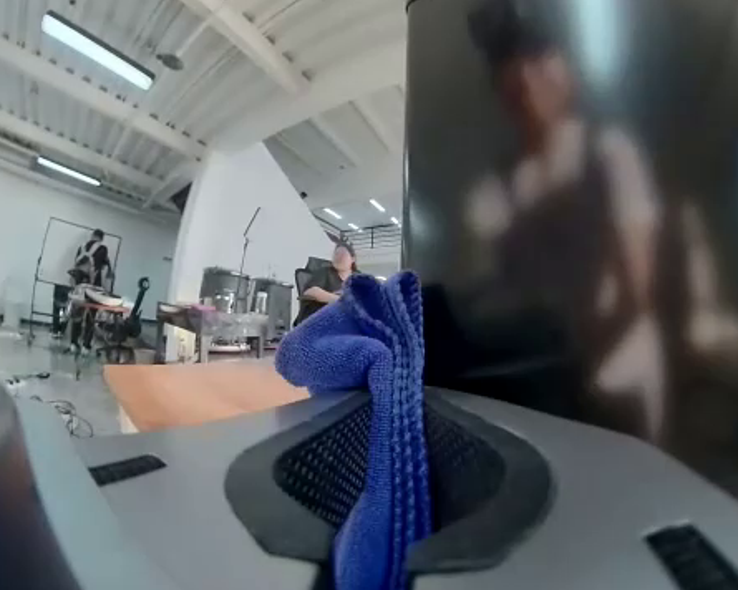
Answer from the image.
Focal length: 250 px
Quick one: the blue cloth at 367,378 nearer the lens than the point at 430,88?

yes

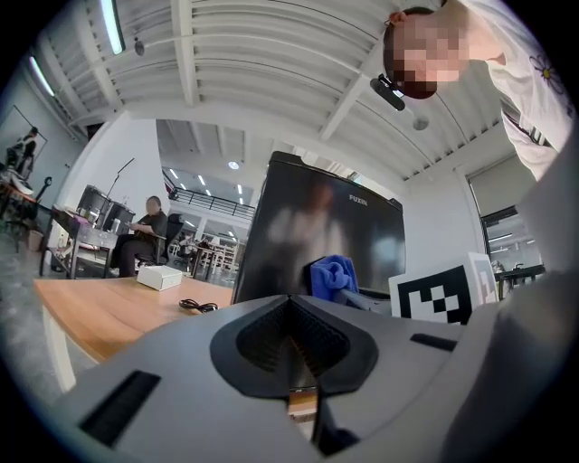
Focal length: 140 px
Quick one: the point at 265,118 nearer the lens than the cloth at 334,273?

no

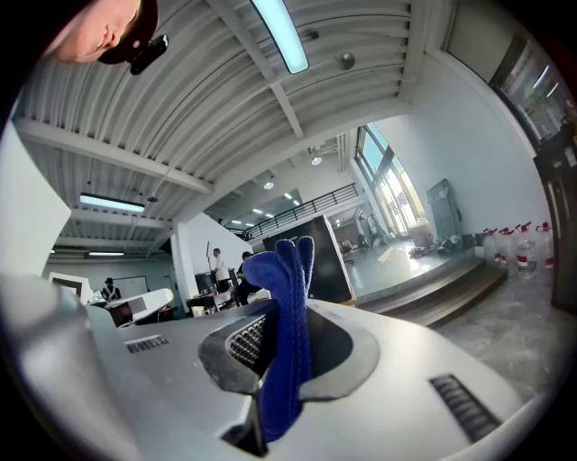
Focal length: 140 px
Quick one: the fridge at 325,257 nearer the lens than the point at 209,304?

yes

